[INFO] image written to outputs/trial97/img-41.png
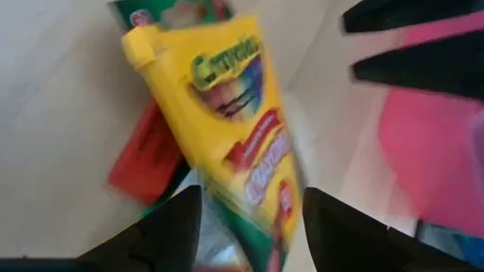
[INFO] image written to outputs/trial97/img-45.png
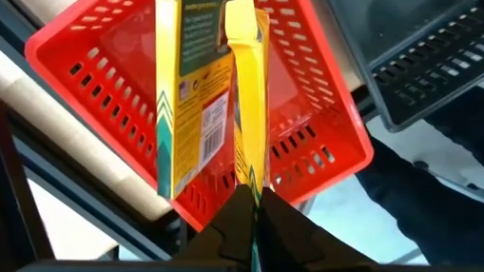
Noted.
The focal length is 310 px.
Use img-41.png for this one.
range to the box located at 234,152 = 11.1 centimetres
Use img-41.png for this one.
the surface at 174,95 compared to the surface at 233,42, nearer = the surface at 174,95
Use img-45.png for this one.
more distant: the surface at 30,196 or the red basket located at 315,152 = the red basket located at 315,152
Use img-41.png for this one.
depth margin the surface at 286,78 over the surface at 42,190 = 9.2 centimetres
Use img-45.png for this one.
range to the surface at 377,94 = 16.8 centimetres
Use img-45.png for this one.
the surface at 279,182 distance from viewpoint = 21.1 centimetres
